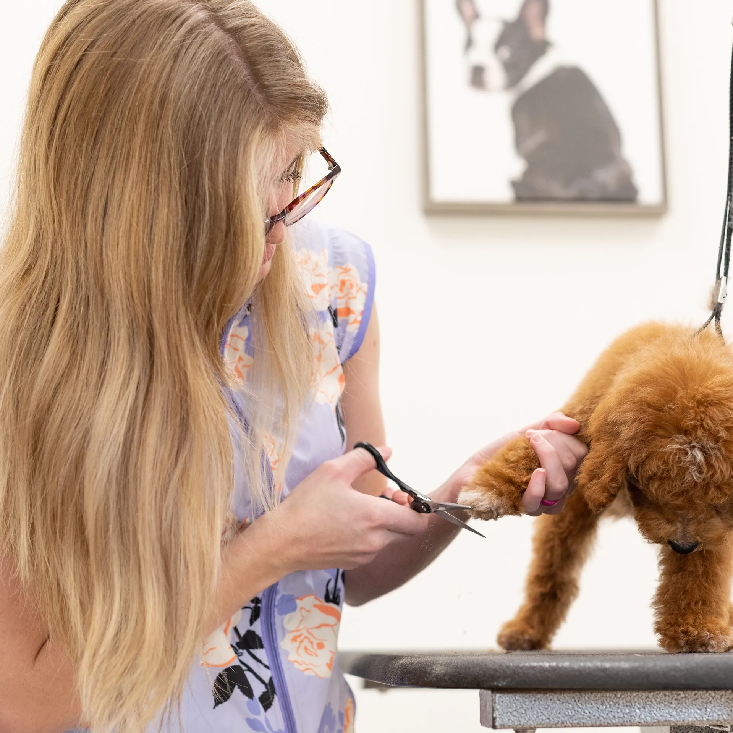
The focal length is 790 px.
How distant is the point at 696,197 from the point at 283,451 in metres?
1.17

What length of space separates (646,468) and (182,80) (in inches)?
20.7

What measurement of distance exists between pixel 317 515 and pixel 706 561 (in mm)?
373

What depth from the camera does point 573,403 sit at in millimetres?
843

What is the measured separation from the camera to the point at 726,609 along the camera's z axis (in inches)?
29.4

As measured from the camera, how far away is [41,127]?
71cm

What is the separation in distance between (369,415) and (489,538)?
0.63 meters

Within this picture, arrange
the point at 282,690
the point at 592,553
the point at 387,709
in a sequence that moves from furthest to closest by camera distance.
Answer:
1. the point at 387,709
2. the point at 592,553
3. the point at 282,690

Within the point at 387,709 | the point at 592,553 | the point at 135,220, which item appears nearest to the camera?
the point at 135,220

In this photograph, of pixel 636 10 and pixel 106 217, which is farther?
pixel 636 10

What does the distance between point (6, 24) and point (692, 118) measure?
133 cm

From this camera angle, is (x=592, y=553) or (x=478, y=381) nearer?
(x=592, y=553)

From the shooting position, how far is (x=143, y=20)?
2.27 ft

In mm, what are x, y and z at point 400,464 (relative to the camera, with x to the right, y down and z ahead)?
(67, 191, 1535)

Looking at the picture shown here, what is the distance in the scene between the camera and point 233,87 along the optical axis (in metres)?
0.71

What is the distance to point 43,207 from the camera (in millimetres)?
705

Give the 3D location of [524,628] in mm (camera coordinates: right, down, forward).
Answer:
(194, 321, 968)

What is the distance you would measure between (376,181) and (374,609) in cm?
83

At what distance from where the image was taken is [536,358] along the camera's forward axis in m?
1.59

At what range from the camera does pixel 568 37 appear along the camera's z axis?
1.52 meters

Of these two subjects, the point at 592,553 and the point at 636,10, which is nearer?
the point at 592,553

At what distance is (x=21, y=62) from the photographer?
143 centimetres

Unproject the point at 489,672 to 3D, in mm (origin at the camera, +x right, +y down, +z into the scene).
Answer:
(88, 220, 567)
